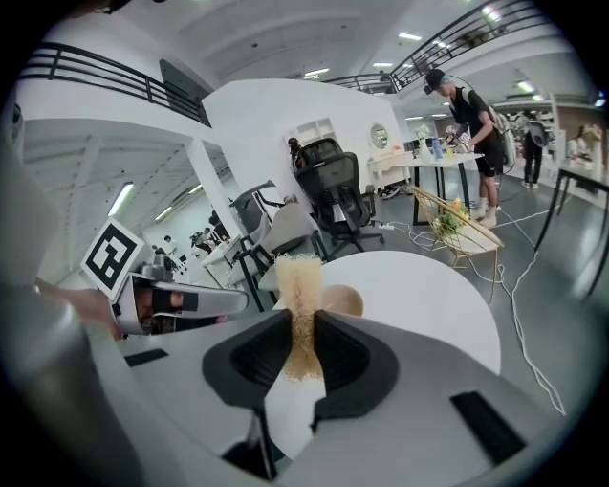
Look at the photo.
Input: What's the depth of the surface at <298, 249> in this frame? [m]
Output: 2.150
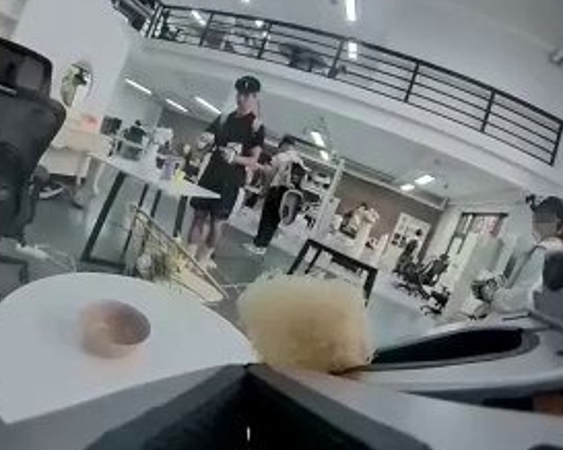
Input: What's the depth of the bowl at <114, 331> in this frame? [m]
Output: 0.465
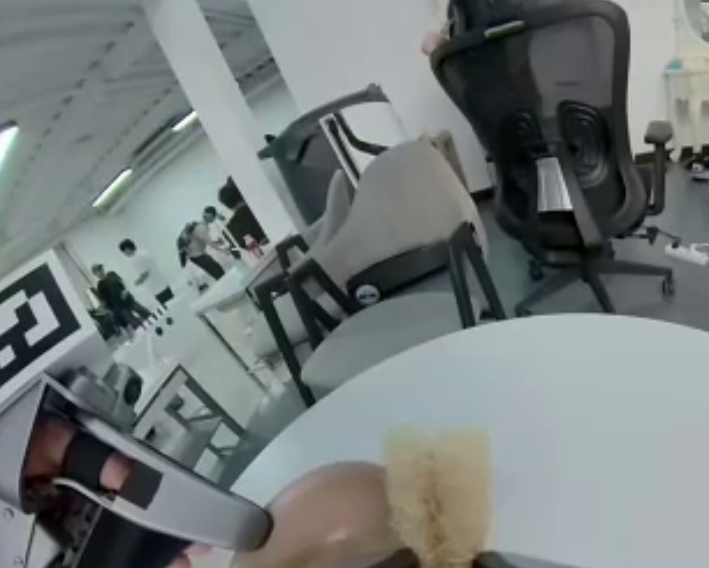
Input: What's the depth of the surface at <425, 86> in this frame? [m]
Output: 2.685
